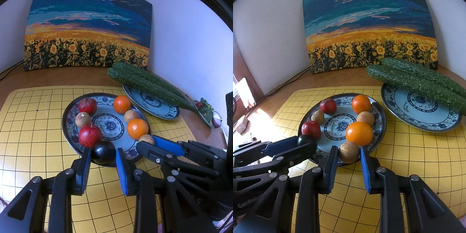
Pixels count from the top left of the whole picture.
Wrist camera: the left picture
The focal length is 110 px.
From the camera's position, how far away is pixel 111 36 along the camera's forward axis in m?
0.322

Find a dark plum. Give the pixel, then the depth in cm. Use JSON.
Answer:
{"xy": [104, 151], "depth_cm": 11.3}

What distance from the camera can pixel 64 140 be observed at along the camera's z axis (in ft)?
0.468

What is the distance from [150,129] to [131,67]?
0.183 m

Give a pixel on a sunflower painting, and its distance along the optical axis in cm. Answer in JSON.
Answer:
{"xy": [87, 35], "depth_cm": 28.6}

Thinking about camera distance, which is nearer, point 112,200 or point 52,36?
point 112,200

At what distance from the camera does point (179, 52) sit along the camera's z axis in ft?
1.305

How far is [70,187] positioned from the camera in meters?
0.061

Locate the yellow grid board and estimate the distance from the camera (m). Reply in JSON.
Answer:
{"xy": [26, 136], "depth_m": 0.122}

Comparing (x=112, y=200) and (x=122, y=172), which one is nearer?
(x=122, y=172)

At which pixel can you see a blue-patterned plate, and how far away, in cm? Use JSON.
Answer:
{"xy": [68, 116], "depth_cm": 15.9}

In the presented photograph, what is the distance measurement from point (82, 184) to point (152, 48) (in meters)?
0.594

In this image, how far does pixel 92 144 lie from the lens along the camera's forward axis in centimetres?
12.8

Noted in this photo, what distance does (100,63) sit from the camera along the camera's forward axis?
357 millimetres

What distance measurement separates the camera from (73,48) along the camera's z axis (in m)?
0.287

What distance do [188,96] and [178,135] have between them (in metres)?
0.379

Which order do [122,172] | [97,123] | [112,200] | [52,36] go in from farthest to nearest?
1. [52,36]
2. [97,123]
3. [112,200]
4. [122,172]

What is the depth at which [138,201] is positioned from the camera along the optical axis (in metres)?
0.051

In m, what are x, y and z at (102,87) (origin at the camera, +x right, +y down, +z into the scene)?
(-0.035, -0.072, 0.266)

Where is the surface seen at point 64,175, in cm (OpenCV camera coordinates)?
(-3.7, 4.4, 6.6)
